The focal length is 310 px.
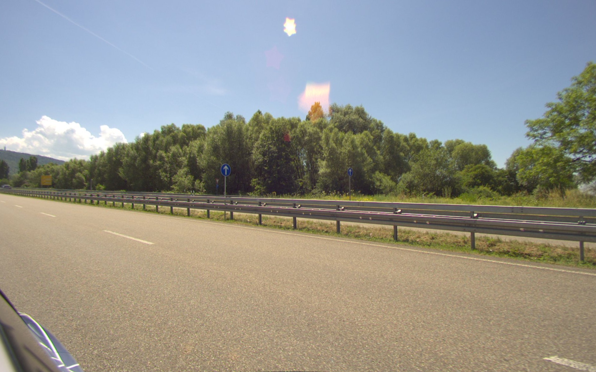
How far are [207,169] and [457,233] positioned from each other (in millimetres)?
45653

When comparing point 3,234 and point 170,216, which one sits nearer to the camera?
point 3,234

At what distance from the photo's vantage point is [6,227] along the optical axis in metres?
11.8

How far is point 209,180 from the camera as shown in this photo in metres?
49.4

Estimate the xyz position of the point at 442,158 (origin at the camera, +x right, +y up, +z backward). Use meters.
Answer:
(20.39, 3.52, -42.26)

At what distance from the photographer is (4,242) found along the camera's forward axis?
27.7 ft

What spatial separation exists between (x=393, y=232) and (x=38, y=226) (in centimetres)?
1312

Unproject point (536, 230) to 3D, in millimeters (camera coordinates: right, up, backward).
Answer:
(5054, -916, -6443)

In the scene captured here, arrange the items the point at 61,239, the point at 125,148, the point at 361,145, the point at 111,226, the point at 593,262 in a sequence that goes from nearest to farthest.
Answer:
the point at 593,262 → the point at 61,239 → the point at 111,226 → the point at 361,145 → the point at 125,148

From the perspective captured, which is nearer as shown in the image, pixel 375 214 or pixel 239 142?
pixel 375 214

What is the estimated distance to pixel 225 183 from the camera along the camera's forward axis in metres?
51.6

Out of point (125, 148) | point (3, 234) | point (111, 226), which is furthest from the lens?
point (125, 148)

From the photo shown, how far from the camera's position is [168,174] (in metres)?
58.4

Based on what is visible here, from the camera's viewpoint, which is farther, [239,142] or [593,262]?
[239,142]

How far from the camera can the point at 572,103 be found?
20761mm

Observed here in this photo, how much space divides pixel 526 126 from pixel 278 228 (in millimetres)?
20959

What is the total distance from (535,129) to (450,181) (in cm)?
2093

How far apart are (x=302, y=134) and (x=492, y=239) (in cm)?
4360

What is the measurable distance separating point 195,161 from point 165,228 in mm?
48772

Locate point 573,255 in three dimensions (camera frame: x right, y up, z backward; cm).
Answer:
(587, -144, -650)

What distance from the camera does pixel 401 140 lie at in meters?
69.5

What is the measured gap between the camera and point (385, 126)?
60891 mm

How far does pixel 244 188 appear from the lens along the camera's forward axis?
55.4 metres
